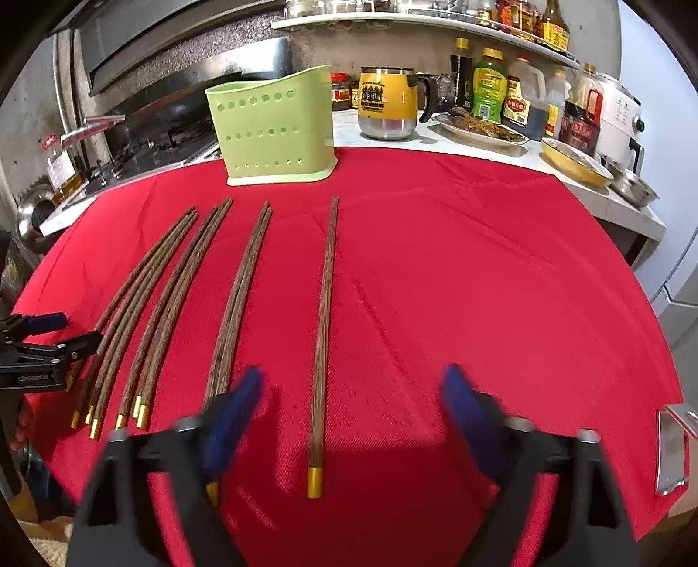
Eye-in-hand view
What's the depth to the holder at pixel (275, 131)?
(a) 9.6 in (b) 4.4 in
a
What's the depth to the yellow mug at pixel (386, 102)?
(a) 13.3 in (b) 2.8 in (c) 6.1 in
a
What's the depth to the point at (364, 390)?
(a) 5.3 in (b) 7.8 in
a
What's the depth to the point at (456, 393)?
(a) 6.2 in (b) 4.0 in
b
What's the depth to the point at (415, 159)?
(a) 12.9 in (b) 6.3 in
a
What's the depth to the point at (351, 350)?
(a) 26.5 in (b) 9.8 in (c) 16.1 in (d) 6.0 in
d
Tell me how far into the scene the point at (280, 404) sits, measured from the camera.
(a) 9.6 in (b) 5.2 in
b
